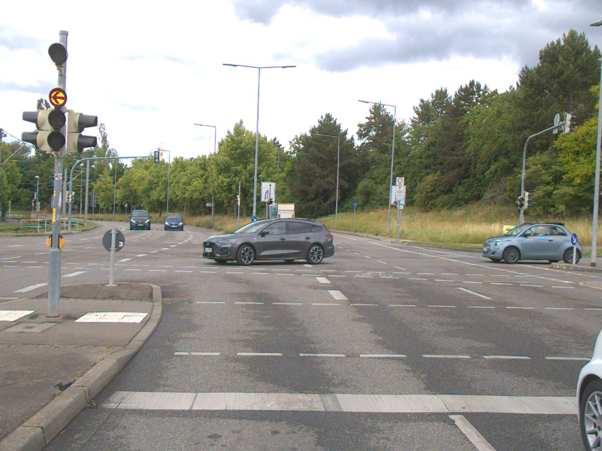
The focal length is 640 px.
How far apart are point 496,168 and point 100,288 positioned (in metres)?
63.3

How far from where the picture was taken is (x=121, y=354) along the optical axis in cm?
655

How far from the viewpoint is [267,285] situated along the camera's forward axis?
14.1 m

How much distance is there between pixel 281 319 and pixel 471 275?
9.97 m

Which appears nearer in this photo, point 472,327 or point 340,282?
point 472,327

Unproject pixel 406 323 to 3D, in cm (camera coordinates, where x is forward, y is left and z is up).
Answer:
(945, -155, -137)

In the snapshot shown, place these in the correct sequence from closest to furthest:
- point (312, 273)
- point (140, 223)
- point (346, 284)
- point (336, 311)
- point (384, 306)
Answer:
point (336, 311), point (384, 306), point (346, 284), point (312, 273), point (140, 223)

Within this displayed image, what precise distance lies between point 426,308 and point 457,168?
6280 centimetres

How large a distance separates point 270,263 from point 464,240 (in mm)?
23563

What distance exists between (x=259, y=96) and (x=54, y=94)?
35829 millimetres

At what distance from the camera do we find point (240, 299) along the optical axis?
11816mm

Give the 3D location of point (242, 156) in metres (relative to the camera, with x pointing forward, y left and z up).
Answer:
(63.63, 5.78, 6.53)

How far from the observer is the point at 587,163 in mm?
49639

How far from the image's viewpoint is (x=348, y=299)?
473 inches

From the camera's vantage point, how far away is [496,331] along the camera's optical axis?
8.97 metres

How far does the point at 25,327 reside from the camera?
831cm

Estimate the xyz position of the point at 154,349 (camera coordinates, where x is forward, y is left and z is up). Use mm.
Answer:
(7217, 1654, -1332)

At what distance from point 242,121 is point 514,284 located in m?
51.4

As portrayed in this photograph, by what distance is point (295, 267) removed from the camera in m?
19.8

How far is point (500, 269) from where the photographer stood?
68.1 feet

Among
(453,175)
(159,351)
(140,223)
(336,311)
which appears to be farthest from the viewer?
(453,175)

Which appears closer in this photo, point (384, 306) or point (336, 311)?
point (336, 311)

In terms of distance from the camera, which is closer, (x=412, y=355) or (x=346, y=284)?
(x=412, y=355)
